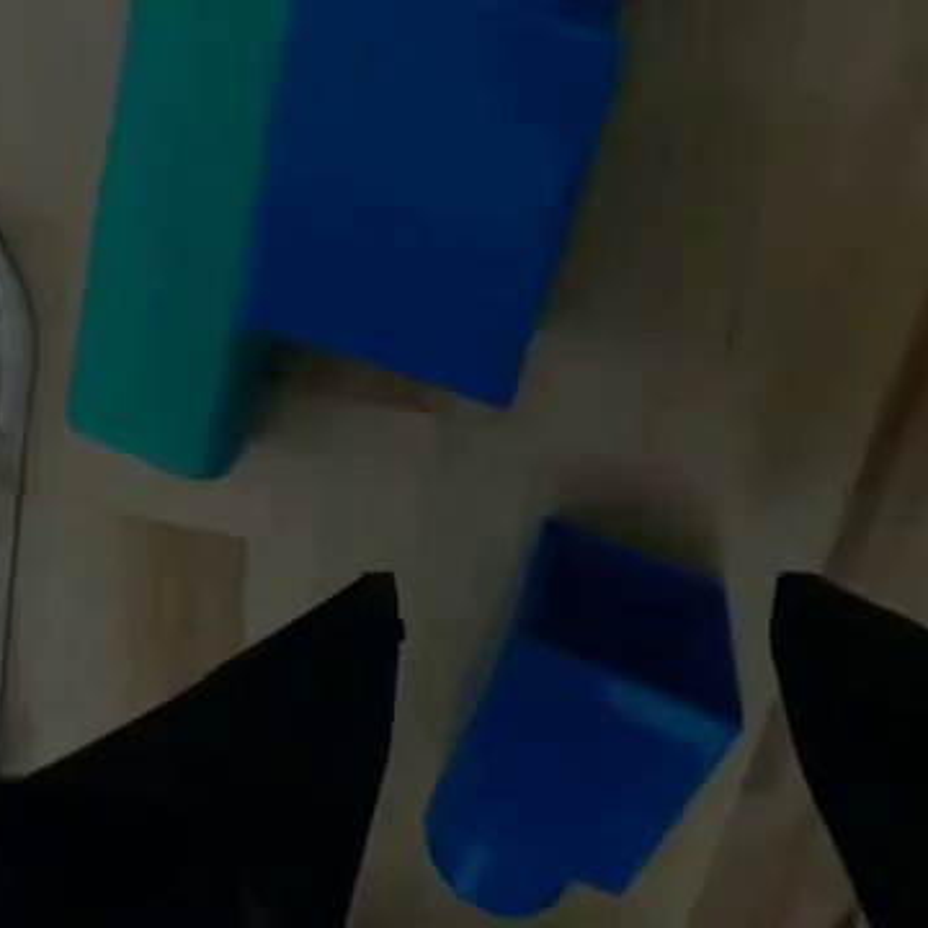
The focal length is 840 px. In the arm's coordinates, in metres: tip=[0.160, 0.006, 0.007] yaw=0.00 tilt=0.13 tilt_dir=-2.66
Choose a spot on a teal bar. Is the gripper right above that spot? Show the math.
Teal bar: pixel (171, 259)
Where the gripper would land: (600, 616)
Gap right in the image ≈ -0.051 m
Gap up in the image ≈ 0.046 m
Image right, in the arm's axes = (cos(yaw), sin(yaw)) = (cos(0.00), sin(0.00)) = (1.000, 0.000)
Image up, in the arm's axes = (-sin(yaw), cos(yaw)) = (0.000, 1.000)
Move = gap right · image right + gap up · image up = -0.051 · (1.000, 0.000) + 0.046 · (0.000, 1.000) = (-0.051, 0.046) m
New position = tip + move = (0.160, 0.006) + (-0.051, 0.046) = (0.109, 0.052) m
Distance to move = √((-0.051)² + 0.046²) = 0.069 m
Lined up (within 0.02 m)? 0.069 ≥ 0.02, so no
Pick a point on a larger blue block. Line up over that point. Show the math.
Larger blue block: pixel (429, 192)
Where the gripper would land: (600, 616)
Gap right in the image ≈ -0.017 m
Gap up in the image ≈ 0.055 m
Image right, in the arm's axes = (cos(yaw), sin(yaw)) = (cos(0.00), sin(0.00)) = (1.000, 0.000)
Image up, in the arm's axes = (-sin(yaw), cos(yaw)) = (0.000, 1.000)
Move = gap right · image right + gap up · image up = -0.017 · (1.000, 0.000) + 0.055 · (0.000, 1.000) = (-0.017, 0.055) m
New position = tip + move = (0.160, 0.006) + (-0.017, 0.055) = (0.143, 0.061) m
Distance to move = √((-0.017)² + 0.055²) = 0.058 m
Lined up before the move (within 0.02 m)? 0.058 ≥ 0.02, so no
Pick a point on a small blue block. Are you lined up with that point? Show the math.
Small blue block: pixel (581, 723)
Where the gripper would land: (600, 616)
Gap right in the image ≈ -0.001 m
Gap up in the image ≈ -0.007 m
Image right, in the arm's axes = (cos(yaw), sin(yaw)) = (cos(0.00), sin(0.00)) = (1.000, 0.000)
Image up, in the arm's axes = (-sin(yaw), cos(yaw)) = (0.000, 1.000)
Move = gap right · image right + gap up · image up = -0.001 · (1.000, 0.000) + (-0.007) · (0.000, 1.000) = (-0.001, -0.007) m
New position = tip + move = (0.160, 0.006) + (-0.001, -0.007) = (0.159, -0.001) m
Distance to move = √((-0.001)² + (-0.007)²) = 0.007 m
Lined up (within 0.02 m)? 0.007 < 0.02, so yes
